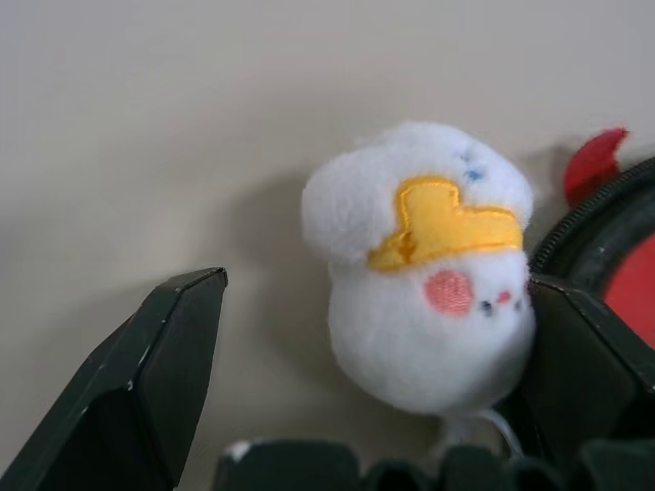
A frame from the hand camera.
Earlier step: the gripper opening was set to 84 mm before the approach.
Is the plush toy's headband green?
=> No, it's yellow.
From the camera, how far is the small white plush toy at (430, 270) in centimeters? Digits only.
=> 8
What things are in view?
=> A white plush toy, a black and red object with a zipper-like edge, and dark gripper fingers on a pale surface.
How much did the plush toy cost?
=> I can't tell its price from the photo.
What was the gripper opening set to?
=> The gripper opening was set to 84 mm.
